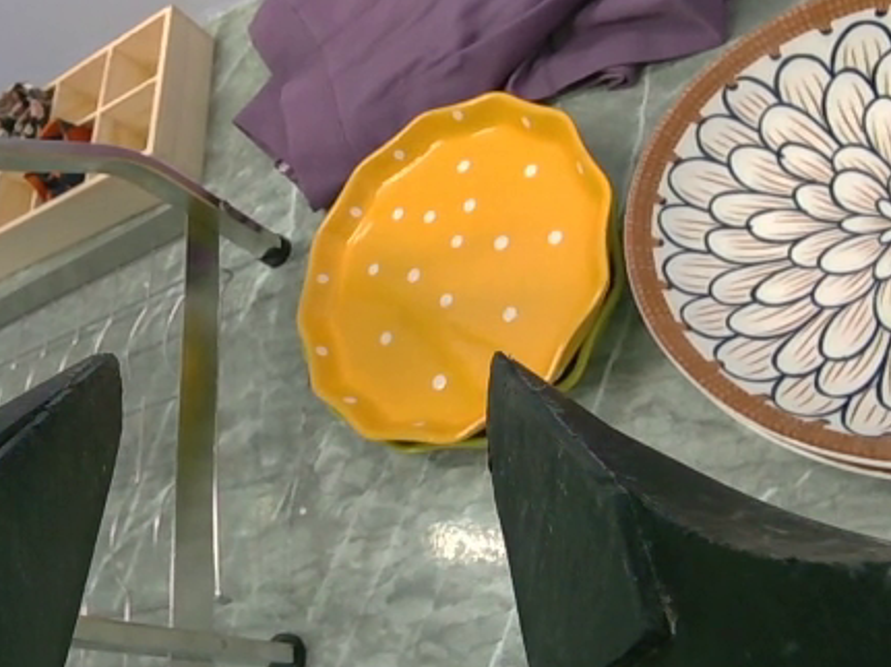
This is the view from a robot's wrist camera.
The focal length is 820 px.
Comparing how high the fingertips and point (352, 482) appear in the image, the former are higher.
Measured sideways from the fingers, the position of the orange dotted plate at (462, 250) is 8 centimetres to the right.
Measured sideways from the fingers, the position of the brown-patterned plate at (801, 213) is 21 centimetres to the right.
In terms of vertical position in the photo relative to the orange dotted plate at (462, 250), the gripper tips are further down.
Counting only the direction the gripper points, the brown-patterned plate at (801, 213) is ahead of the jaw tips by 16 centimetres.
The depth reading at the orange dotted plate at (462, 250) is 44 centimetres.
